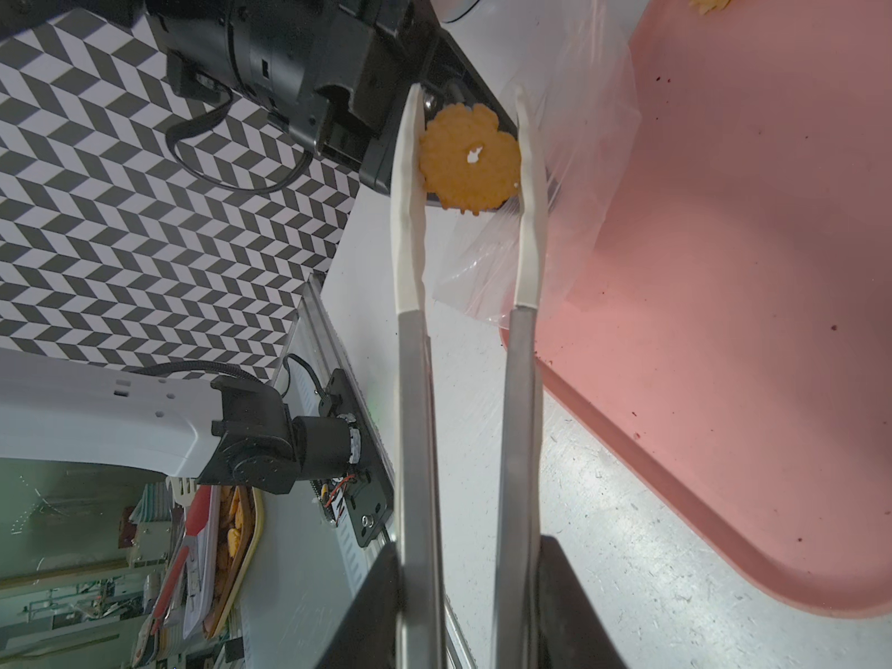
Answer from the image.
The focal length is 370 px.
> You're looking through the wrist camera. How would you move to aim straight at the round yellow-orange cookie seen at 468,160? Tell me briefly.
Move 3mm right and 84mm up.
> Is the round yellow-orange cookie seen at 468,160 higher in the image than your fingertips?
Yes.
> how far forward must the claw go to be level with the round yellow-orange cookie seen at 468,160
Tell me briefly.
Close to 66mm.
